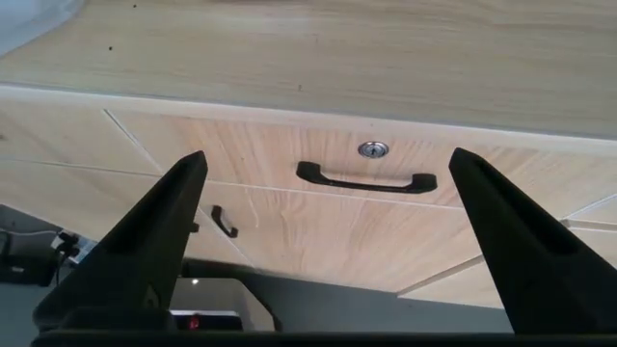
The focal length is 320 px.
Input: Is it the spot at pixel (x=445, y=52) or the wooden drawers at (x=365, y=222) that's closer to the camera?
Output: spot at pixel (x=445, y=52)
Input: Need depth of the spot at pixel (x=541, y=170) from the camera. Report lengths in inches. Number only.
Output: 11.2
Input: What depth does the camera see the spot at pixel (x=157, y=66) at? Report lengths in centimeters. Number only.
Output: 25.7
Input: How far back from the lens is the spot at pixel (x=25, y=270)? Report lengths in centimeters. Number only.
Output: 103.2
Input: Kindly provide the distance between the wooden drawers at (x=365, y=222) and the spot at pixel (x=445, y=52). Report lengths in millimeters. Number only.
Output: 268
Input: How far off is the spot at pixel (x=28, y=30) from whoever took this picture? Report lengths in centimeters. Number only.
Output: 25.8
